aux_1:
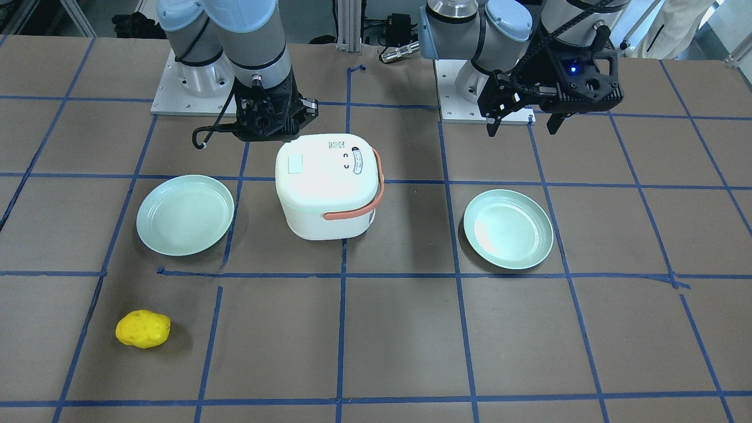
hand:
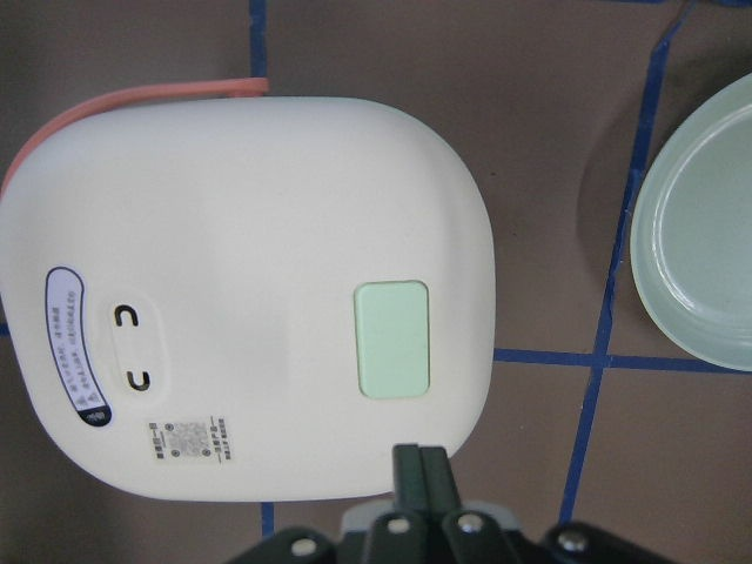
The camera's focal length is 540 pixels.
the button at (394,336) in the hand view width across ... 26 millimeters
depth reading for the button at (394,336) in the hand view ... 190 millimeters
